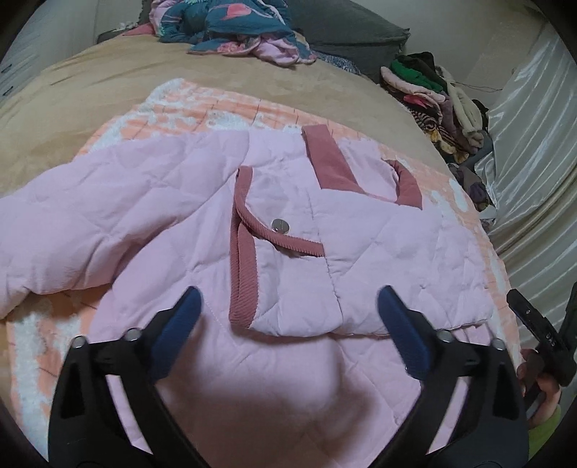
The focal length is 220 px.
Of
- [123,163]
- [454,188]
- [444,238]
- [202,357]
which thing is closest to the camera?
[202,357]

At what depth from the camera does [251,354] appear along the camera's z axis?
135 millimetres

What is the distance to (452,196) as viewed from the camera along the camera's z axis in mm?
549

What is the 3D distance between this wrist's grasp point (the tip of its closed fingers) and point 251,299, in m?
0.023

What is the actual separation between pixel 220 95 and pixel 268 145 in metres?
0.234

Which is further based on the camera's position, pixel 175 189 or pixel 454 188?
pixel 454 188

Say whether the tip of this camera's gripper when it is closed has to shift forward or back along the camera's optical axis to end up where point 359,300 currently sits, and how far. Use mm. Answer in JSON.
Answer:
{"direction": "forward", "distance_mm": 27}

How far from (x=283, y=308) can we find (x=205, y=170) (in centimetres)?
15.7

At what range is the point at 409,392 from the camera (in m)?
0.146

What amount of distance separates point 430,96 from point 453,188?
102.4 cm

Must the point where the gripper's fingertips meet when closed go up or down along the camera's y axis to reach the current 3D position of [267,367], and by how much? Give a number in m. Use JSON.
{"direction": "down", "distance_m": 0.061}

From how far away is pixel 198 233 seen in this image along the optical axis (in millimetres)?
170

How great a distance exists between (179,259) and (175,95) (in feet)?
1.210

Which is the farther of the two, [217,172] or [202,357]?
[217,172]

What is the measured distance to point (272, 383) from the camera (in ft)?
0.413

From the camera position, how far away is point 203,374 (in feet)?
0.374

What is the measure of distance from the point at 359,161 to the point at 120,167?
13.25 inches

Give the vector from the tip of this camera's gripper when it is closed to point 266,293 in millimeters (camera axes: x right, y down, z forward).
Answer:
(-13, 4, -1)

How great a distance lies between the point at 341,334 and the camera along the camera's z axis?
6.62 inches

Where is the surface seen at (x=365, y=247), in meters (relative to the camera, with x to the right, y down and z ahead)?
(0.070, 0.017, 0.196)

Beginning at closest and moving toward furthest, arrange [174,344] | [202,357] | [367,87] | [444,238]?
1. [174,344]
2. [202,357]
3. [444,238]
4. [367,87]

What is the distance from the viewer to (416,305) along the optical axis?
0.589 ft

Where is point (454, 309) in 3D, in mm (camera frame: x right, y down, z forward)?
(187, 91, 188)

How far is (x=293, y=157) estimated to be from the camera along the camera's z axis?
280mm

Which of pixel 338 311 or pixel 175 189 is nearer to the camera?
pixel 338 311

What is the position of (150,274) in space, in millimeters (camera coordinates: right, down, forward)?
(-99, 33, 134)

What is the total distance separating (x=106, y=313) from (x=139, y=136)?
25.5 cm
